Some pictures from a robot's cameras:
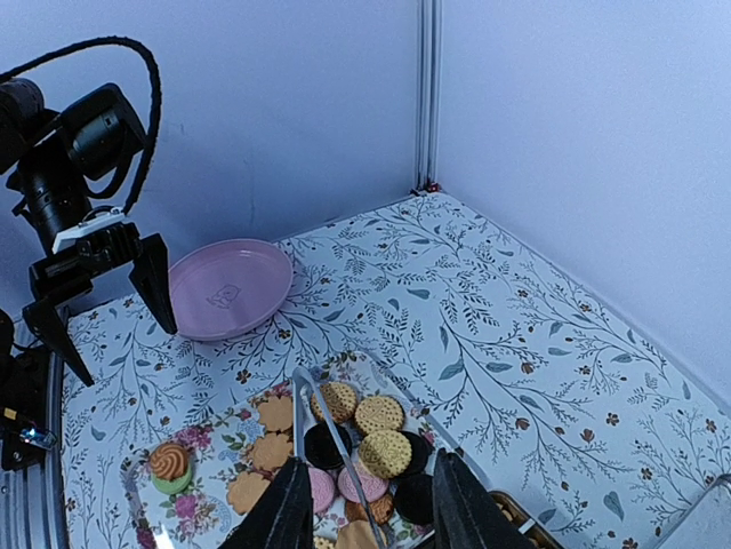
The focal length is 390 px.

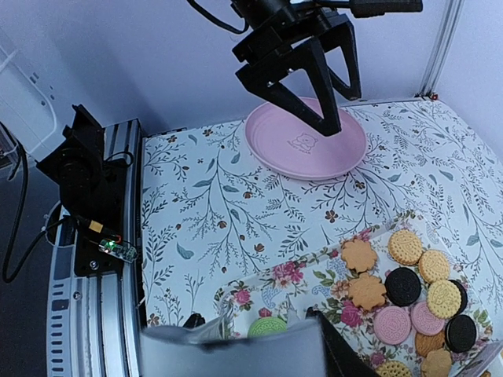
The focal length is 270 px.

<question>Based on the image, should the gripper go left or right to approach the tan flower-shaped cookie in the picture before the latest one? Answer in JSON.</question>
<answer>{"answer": "left"}</answer>
